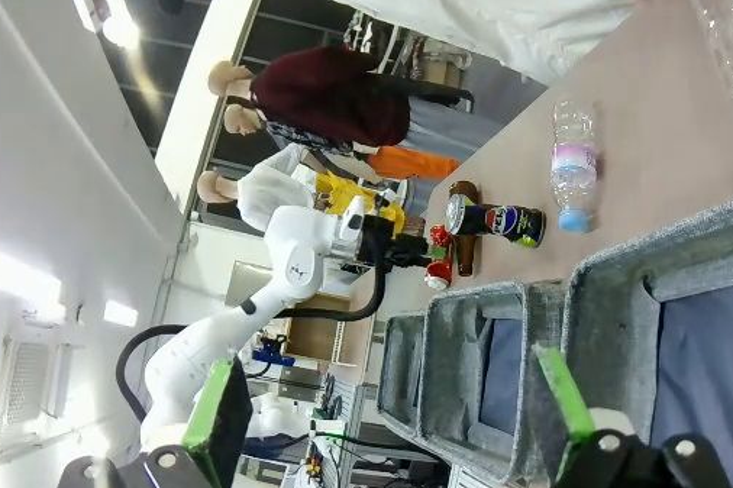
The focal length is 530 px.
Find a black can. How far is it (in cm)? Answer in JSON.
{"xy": [522, 225], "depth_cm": 69.0}
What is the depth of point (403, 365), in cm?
108.9
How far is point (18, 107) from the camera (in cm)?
204.7
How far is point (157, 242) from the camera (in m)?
4.777
